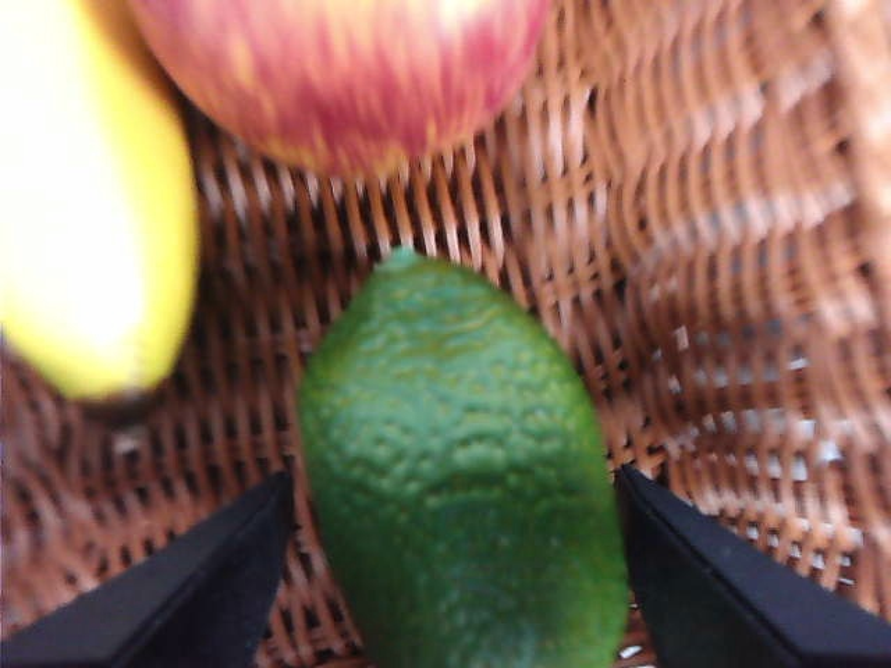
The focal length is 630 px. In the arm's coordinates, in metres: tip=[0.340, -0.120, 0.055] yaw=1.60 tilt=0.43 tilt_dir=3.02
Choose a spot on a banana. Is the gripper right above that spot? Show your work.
Banana: at (91, 210)
Spot straight below the gripper: (460, 486)
Error right in the picture: about -0.061 m
Error up in the picture: about 0.049 m
Picture right, in the arm's axes = (cos(yaw), sin(yaw)) = (cos(1.60), sin(1.60)) = (-0.029, 1.000)
Picture up, in the arm's axes = (-sin(yaw), cos(yaw)) = (-1.000, -0.029)
Move = error right * picture right + error up * picture up = -0.061 * (-0.029, 1.000) + 0.049 * (-1.000, -0.029) = (-0.047, -0.062) m
Goal = tip + move = (0.340, -0.120) + (-0.047, -0.062) = (0.293, -0.182) m
Length of the move = sqrt((-0.047)^2 + (-0.062)^2) = 0.078 m
Lined up (within 0.02 m)? 0.078 >= 0.02, so no
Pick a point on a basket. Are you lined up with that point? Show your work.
Basket: at (724, 280)
Spot straight below the gripper: (460, 486)
Error right in the picture: about 0.053 m
Error up in the picture: about 0.040 m
Picture right, in the arm's axes = (cos(yaw), sin(yaw)) = (cos(1.60), sin(1.60)) = (-0.029, 1.000)
Picture up, in the arm's axes = (-sin(yaw), cos(yaw)) = (-1.000, -0.029)
Move = error right * picture right + error up * picture up = 0.053 * (-0.029, 1.000) + 0.040 * (-1.000, -0.029) = (-0.042, 0.052) m
Goal = tip + move = (0.340, -0.120) + (-0.042, 0.052) = (0.298, -0.068) m
Length of the move = sqrt((-0.042)^2 + 0.052^2) = 0.067 m
Lined up (within 0.02 m)? 0.067 >= 0.02, so no
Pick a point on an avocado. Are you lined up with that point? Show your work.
Avocado: at (460, 465)
Spot straight below the gripper: (460, 486)
Error right in the picture: about -0.002 m
Error up in the picture: about 0.008 m
Picture right, in the arm's axes = (cos(yaw), sin(yaw)) = (cos(1.60), sin(1.60)) = (-0.029, 1.000)
Picture up, in the arm's axes = (-sin(yaw), cos(yaw)) = (-1.000, -0.029)
Move = error right * picture right + error up * picture up = -0.002 * (-0.029, 1.000) + 0.008 * (-1.000, -0.029) = (-0.008, -0.002) m
Goal = tip + move = (0.340, -0.120) + (-0.008, -0.002) = (0.332, -0.122) m
Length of the move = sqrt((-0.008)^2 + (-0.002)^2) = 0.008 m
Lined up (within 0.02 m)? 0.008 < 0.02, so yes
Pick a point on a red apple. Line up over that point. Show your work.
Red apple: at (340, 71)
Spot straight below the gripper: (460, 486)
Error right in the picture: about -0.019 m
Error up in the picture: about 0.065 m
Picture right, in the arm's axes = (cos(yaw), sin(yaw)) = (cos(1.60), sin(1.60)) = (-0.029, 1.000)
Picture up, in the arm's axes = (-sin(yaw), cos(yaw)) = (-1.000, -0.029)
Move = error right * picture right + error up * picture up = -0.019 * (-0.029, 1.000) + 0.065 * (-1.000, -0.029) = (-0.064, -0.021) m
Goal = tip + move = (0.340, -0.120) + (-0.064, -0.021) = (0.276, -0.141) m
Length of the move = sqrt((-0.064)^2 + (-0.021)^2) = 0.067 m
Lined up already (within 0.02 m)? 0.067 >= 0.02, so no
